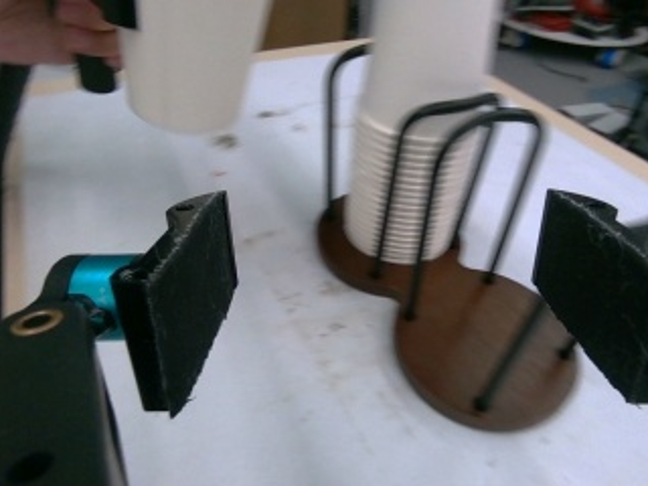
**Question:** the spot at pixel (586, 274) further from lens than the spot at pixel (120, 379)
Answer yes or no.
**Answer:** no

**Question:** how far away is the spot at pixel (272, 363) from the camera in this shot
I need it in cm.
**Answer:** 25 centimetres

**Question:** Tell me how far into the scene the spot at pixel (320, 369) sits, measured from the camera. I need it in cm.
**Answer:** 25 centimetres

**Question:** distance from camera to the spot at pixel (626, 35)? I need it in cm.
**Answer:** 250 centimetres

**Question:** checking depth order, the spot at pixel (61, 27) or the spot at pixel (108, 327) nearer the camera?
**Answer:** the spot at pixel (108, 327)

**Question:** Using depth, how far is the spot at pixel (61, 27) from the spot at pixel (272, 363)? I need it in cm.
**Answer:** 23 centimetres

